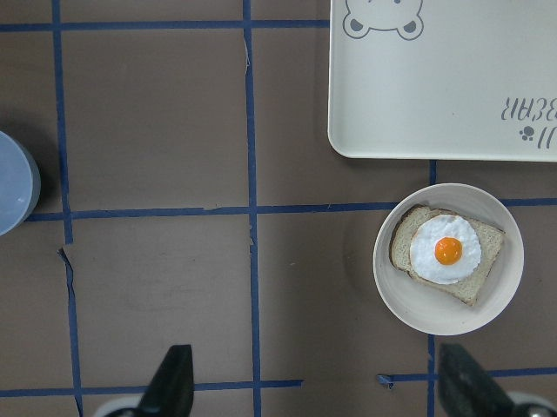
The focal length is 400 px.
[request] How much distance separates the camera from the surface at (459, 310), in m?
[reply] 0.541 m.
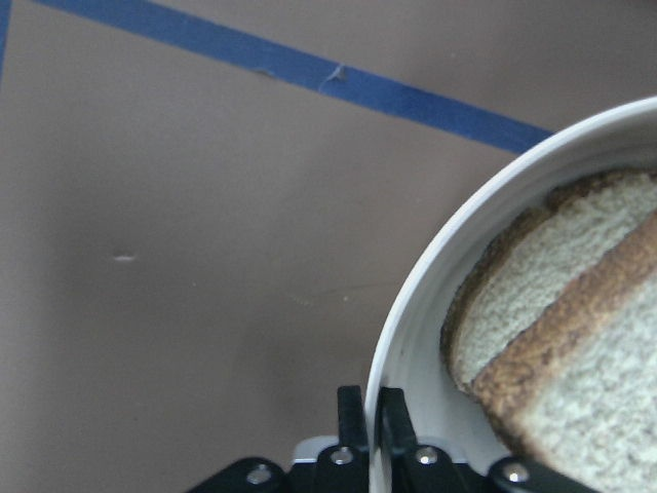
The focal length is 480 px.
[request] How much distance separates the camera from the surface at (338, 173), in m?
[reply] 0.154 m.
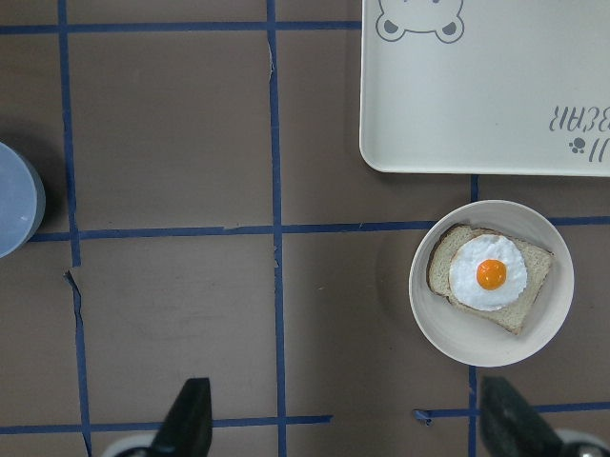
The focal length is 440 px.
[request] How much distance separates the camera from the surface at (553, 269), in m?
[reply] 0.534 m.
